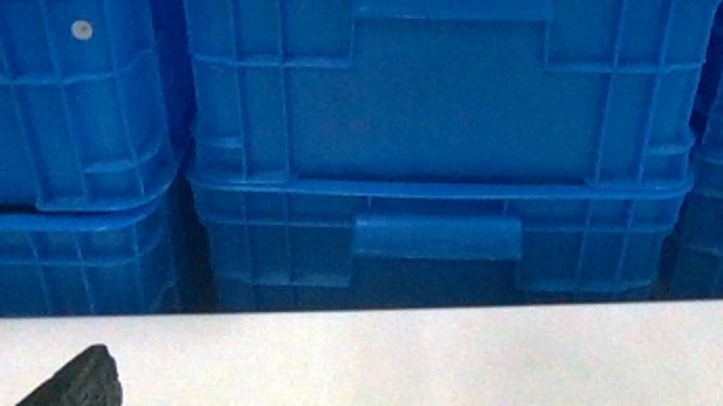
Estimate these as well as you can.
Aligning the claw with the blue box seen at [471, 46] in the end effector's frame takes 4 centimeters to the right and 11 centimeters down.
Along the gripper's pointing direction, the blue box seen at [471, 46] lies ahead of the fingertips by 36 centimeters.
